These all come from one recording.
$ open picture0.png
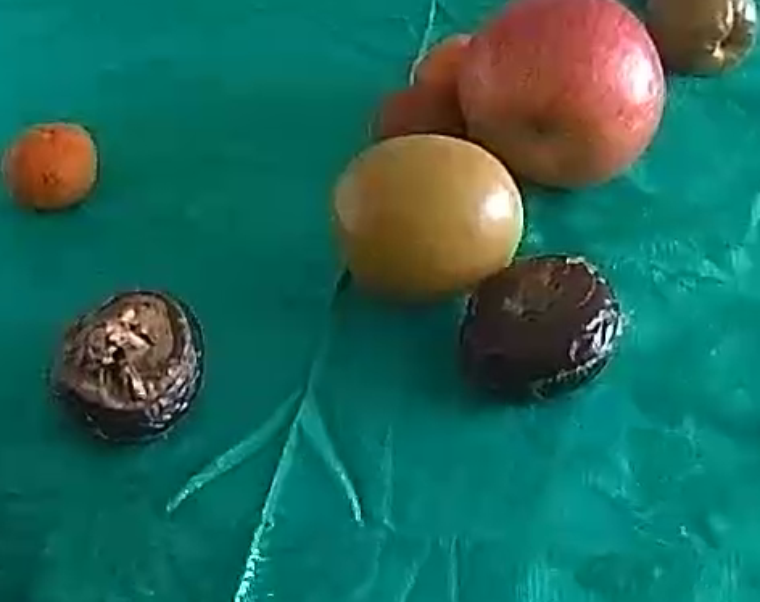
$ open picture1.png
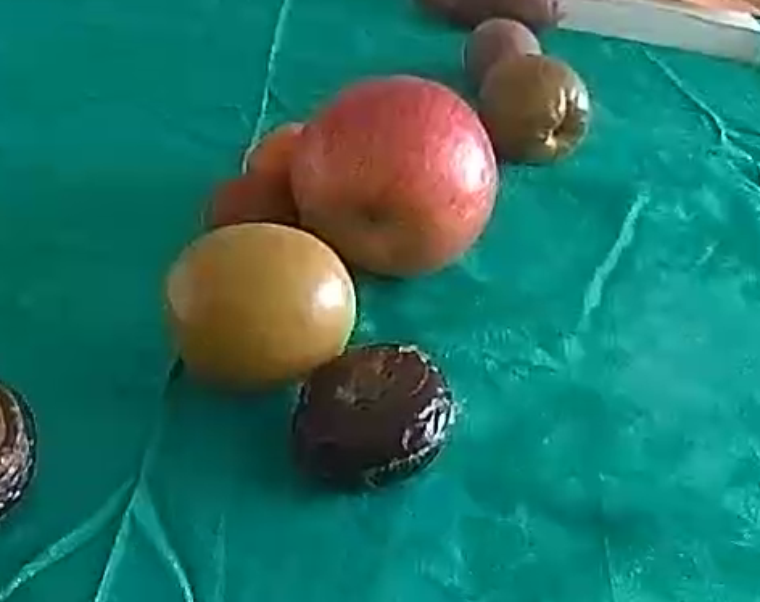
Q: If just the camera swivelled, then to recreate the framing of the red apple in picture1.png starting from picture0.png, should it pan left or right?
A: Right.
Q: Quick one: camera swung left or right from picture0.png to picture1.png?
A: Right.
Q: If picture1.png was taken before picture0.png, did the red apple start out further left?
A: Yes.
